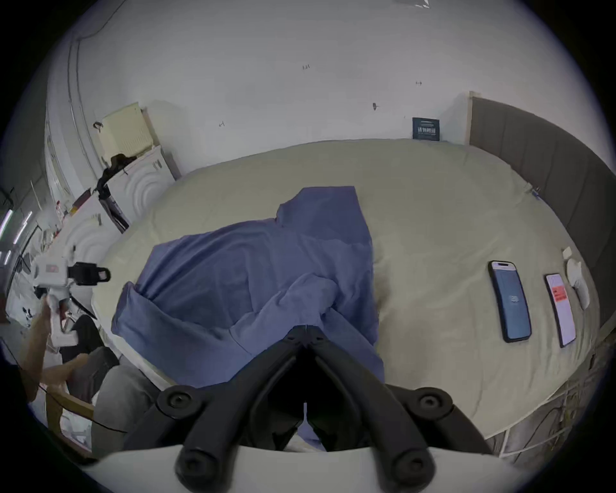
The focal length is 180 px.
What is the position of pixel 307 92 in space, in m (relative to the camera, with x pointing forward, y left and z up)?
(0.786, 0.006, 0.870)

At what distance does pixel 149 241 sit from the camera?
523mm

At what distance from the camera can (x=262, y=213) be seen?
1.490 ft

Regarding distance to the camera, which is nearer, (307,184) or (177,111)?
(307,184)

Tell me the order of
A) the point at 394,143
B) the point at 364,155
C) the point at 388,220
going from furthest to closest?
the point at 394,143 → the point at 364,155 → the point at 388,220

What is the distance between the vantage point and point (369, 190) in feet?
1.453

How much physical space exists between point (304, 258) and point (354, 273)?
8.6 centimetres

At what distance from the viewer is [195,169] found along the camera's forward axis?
3.983 ft

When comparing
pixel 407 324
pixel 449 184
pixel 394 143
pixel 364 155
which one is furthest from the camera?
pixel 394 143

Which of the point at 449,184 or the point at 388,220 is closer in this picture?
the point at 388,220

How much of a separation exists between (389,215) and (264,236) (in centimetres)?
26.6

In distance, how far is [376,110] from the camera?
79.2 centimetres

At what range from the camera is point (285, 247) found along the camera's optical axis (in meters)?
0.327

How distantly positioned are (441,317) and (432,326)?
0.020 meters

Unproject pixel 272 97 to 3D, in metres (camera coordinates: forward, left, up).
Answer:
(0.828, 0.211, 0.883)

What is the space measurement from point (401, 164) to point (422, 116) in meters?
0.608

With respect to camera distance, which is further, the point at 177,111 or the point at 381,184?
the point at 177,111

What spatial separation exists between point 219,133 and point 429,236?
1.370 m

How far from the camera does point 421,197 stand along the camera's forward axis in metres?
0.382

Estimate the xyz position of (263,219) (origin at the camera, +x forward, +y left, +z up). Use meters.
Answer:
(0.428, 0.108, 0.066)

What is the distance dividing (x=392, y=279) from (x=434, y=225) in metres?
0.168

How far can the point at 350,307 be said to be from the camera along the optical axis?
21.9cm

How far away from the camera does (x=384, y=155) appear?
2.035 feet
